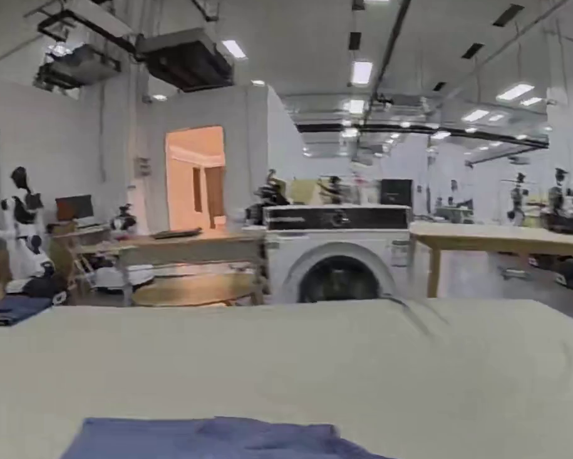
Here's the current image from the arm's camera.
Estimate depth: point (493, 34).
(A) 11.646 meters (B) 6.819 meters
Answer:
(B)
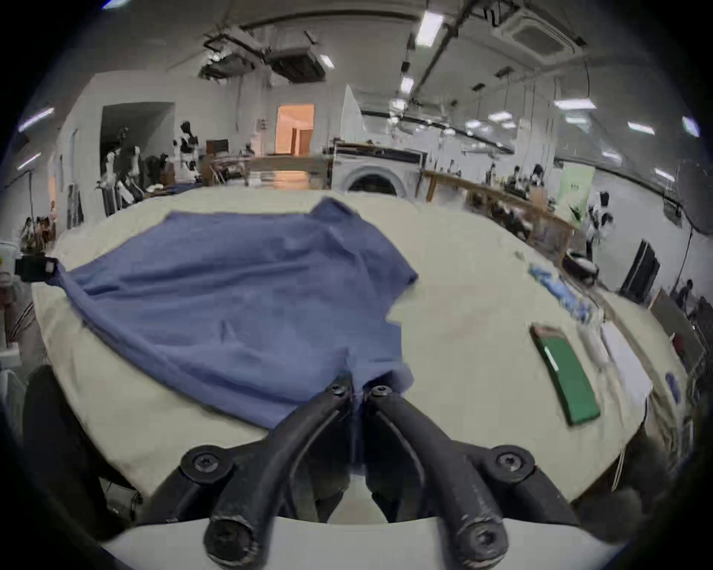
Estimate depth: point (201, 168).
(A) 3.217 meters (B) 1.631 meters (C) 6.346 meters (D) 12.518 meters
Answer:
(A)
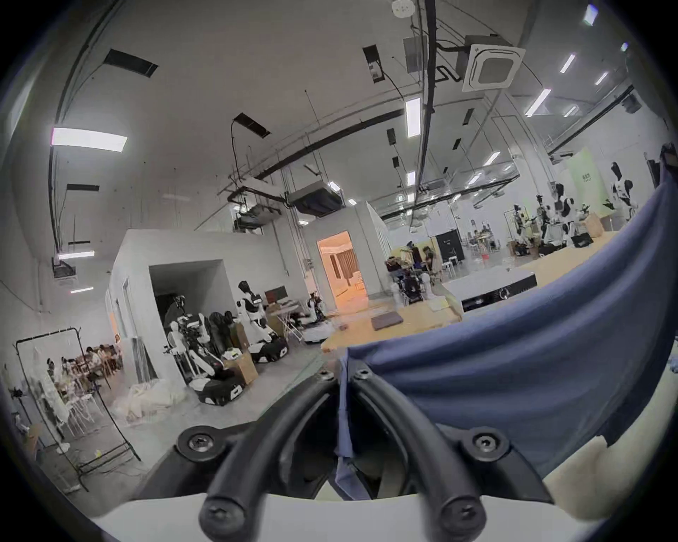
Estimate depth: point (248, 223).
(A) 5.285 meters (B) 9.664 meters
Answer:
(A)
